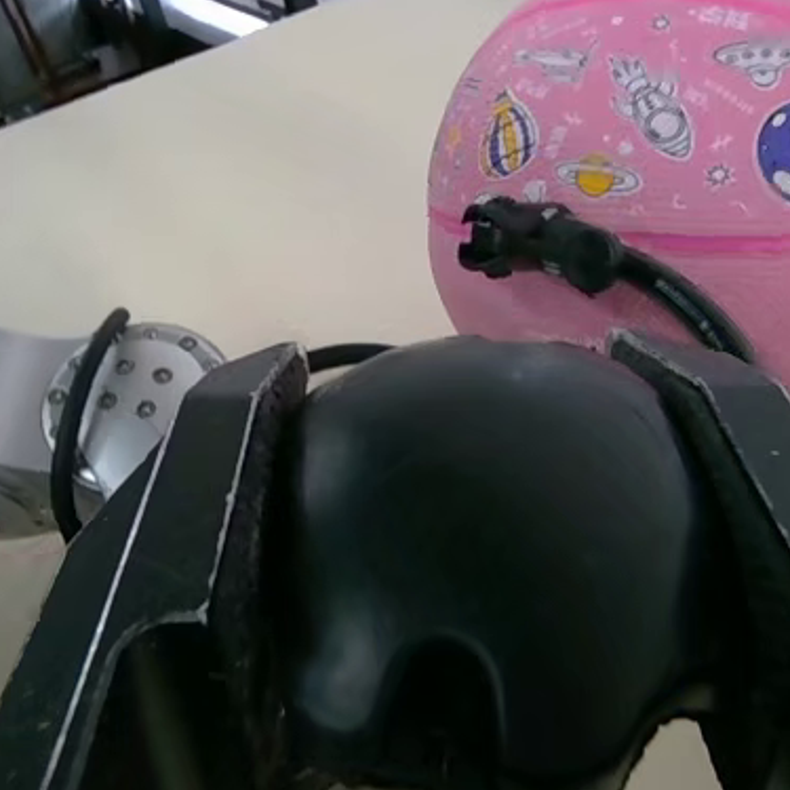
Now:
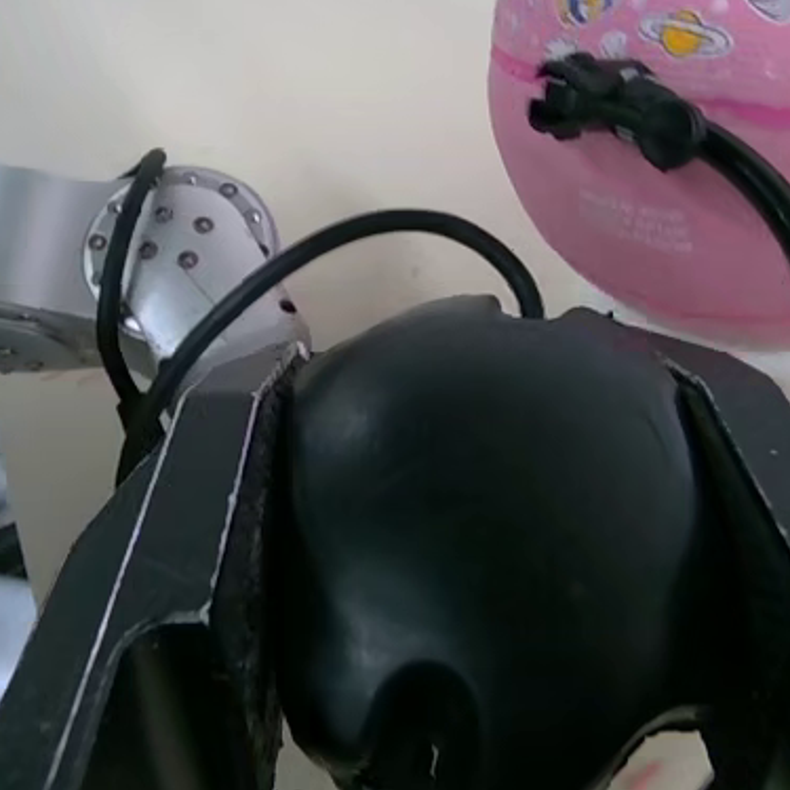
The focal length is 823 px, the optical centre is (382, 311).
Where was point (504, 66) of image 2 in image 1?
[440, 223]
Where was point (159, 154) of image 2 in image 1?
[122, 313]
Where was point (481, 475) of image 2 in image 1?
moved
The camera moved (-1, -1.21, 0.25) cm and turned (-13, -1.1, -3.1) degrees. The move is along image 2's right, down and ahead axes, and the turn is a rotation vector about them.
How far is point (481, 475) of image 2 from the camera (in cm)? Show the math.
Same point in image 1: it moved, so can't triangulate
Depth by eye ≈ 6.5 cm
